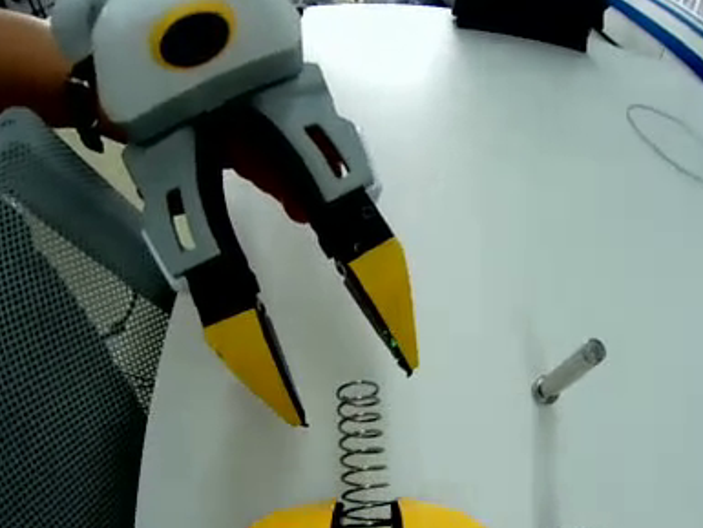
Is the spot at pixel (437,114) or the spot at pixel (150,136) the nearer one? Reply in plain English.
The spot at pixel (150,136) is in front.
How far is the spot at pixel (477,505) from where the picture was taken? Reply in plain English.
The depth is 15.2 centimeters.
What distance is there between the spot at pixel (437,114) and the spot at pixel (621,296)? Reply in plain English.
Looks like 22.8 centimeters.
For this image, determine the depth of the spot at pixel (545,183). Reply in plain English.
Around 28.2 centimeters.
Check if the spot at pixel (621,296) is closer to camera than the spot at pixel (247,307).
No.
